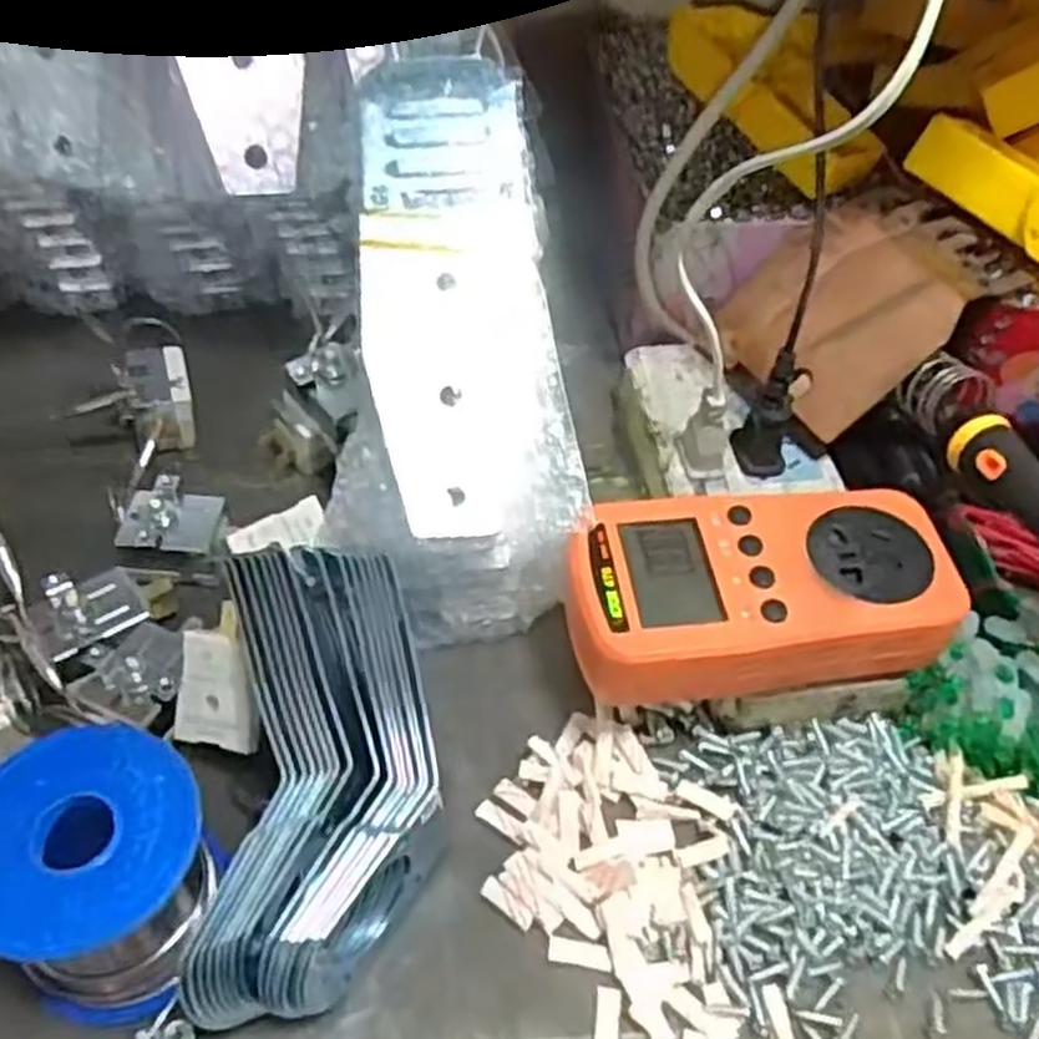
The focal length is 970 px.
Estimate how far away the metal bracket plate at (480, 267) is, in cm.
33.5
